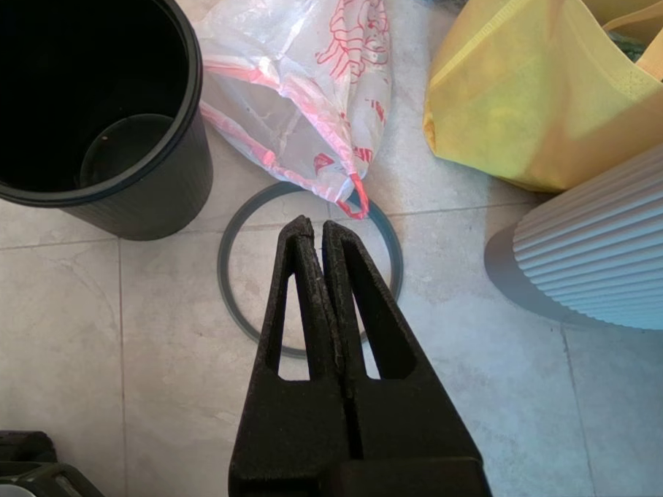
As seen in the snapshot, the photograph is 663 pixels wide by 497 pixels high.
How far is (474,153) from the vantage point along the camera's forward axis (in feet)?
2.087

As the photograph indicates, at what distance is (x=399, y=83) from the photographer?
71.8cm

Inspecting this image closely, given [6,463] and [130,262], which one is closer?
[6,463]

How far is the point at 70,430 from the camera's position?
59.7cm

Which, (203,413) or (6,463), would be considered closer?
(6,463)

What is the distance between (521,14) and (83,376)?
0.687 m

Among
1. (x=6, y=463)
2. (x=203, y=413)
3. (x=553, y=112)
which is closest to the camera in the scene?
(x=6, y=463)

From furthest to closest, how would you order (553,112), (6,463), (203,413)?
(203,413), (553,112), (6,463)

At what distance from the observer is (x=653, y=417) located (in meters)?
0.674

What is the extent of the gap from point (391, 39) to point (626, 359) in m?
0.562

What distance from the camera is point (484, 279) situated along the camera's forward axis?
687mm

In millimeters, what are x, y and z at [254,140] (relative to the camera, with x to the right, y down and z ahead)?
(-107, -148, 642)

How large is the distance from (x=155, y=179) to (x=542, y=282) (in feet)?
1.472

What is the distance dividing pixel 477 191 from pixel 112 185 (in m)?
0.506

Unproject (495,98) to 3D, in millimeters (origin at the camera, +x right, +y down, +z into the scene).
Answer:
(191, -177, 579)

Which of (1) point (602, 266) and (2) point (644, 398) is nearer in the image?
(1) point (602, 266)

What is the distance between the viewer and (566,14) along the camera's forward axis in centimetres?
42.2

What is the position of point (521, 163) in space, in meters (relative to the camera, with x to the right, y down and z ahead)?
(0.227, -0.102, 0.595)

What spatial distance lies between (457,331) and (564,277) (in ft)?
0.586

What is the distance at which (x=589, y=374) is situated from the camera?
676 mm

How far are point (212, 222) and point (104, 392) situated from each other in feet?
0.900

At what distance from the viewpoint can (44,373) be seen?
1.984ft

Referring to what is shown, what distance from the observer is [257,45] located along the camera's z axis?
24.60 inches
